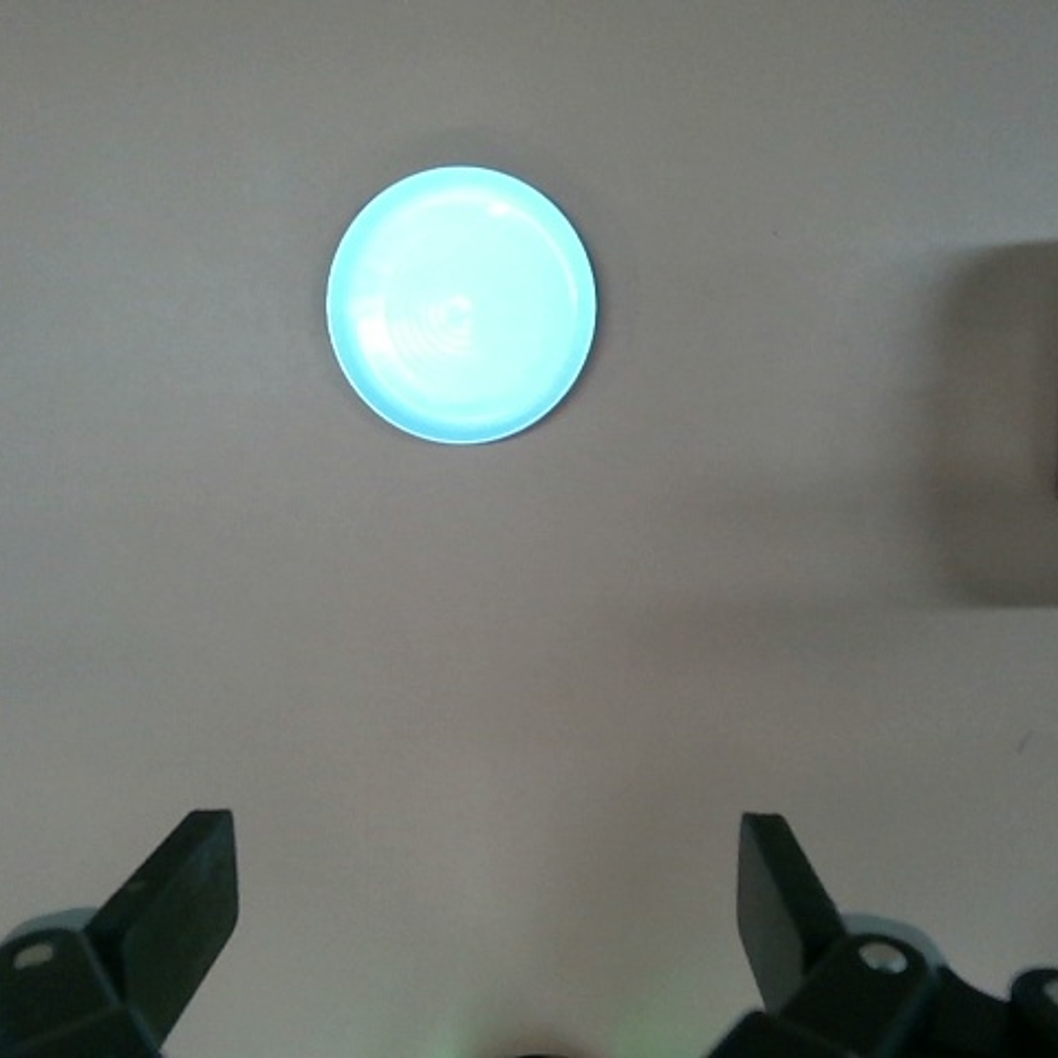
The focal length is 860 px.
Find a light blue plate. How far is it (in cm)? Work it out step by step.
Position in the image: (461, 292)
Endpoints: (460, 168), (460, 441)
Apparent span = 441 - 168 = 273 px
Physical span ≈ 18.4 cm
Depth = focal length * physical span / apparent span = 860 * 18.4 / 273 = 58.0 cm
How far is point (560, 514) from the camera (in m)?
0.62
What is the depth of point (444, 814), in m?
0.67
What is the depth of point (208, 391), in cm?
61.8
